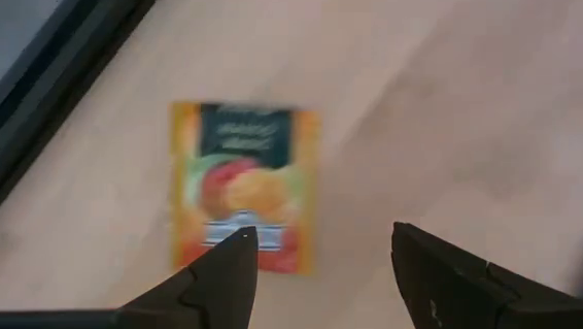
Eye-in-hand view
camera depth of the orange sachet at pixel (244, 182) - 14.2 cm.
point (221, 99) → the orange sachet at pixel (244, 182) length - 3.9 cm.
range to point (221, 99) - 15.1 cm.
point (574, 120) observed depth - 15.0 cm.
